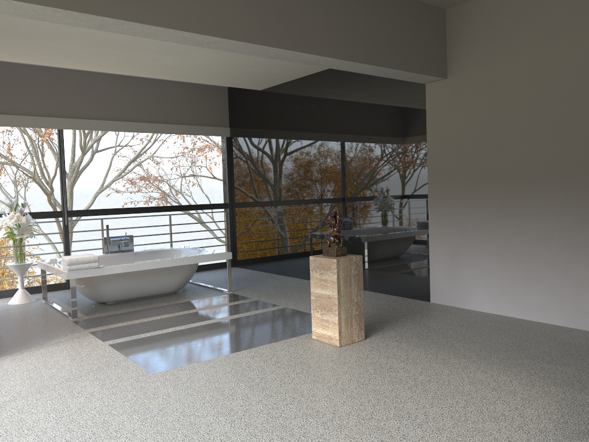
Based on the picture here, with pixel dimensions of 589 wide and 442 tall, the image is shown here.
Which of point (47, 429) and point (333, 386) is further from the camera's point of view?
point (333, 386)

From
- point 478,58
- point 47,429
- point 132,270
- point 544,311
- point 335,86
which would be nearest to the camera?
point 47,429

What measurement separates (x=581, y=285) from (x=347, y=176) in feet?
9.59

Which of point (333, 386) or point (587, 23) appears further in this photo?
point (587, 23)

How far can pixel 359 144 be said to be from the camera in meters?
6.15

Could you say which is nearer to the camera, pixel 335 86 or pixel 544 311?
pixel 544 311

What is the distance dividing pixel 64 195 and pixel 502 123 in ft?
18.2

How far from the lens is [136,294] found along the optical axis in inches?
237

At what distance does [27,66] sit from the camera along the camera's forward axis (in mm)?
6615

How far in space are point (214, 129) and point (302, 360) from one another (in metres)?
5.38

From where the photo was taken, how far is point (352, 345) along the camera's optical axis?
4058 millimetres

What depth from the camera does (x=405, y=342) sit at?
4.09 meters

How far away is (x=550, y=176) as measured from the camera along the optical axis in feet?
14.4

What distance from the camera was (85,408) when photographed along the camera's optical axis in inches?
118

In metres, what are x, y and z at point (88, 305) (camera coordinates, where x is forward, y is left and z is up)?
(5.92, 2.39, -1.04)

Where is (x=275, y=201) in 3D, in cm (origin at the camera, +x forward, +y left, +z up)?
(757, 28, 22)

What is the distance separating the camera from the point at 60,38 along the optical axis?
493 centimetres

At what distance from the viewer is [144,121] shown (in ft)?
24.9

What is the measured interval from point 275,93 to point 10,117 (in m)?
3.52

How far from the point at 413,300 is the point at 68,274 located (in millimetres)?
3629

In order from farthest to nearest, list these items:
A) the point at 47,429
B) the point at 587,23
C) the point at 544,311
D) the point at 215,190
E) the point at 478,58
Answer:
the point at 215,190 > the point at 478,58 > the point at 544,311 > the point at 587,23 > the point at 47,429

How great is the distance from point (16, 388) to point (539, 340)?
3.82 metres

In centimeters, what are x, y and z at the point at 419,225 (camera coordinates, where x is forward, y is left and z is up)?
(552, -135, -11)
